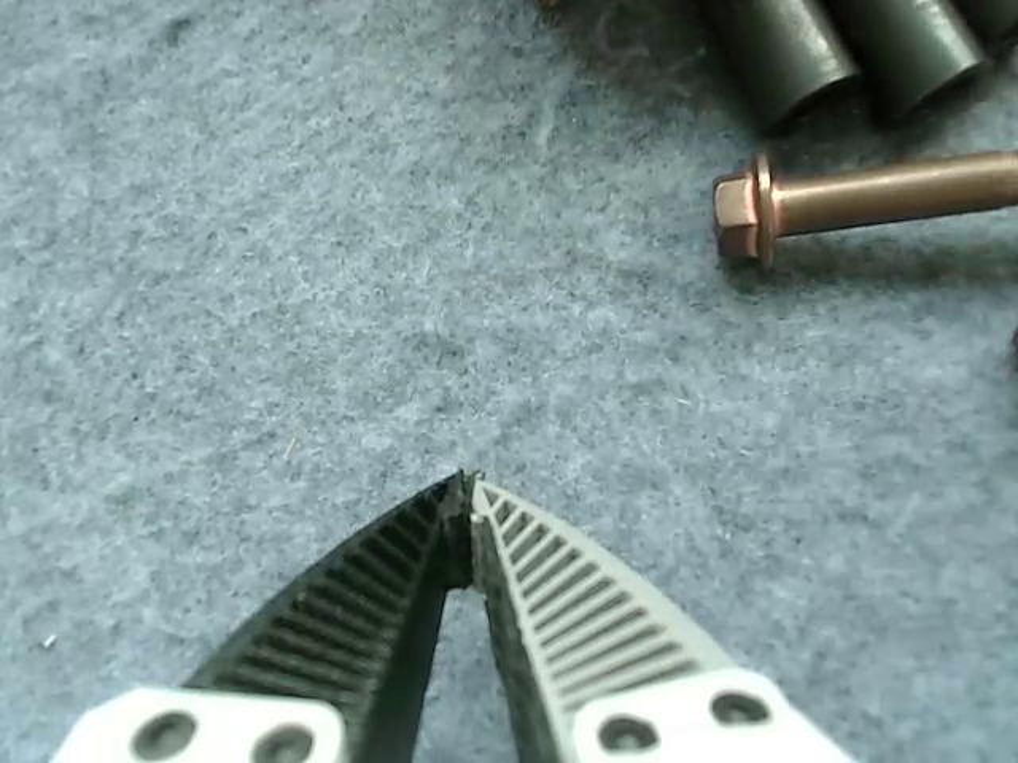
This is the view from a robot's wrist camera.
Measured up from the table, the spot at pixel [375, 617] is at 48 millimetres.
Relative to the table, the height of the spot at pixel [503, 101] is 0 millimetres.
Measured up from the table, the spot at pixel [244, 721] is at 70 millimetres.
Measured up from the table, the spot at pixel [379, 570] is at 39 millimetres.
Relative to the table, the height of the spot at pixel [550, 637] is 48 millimetres.
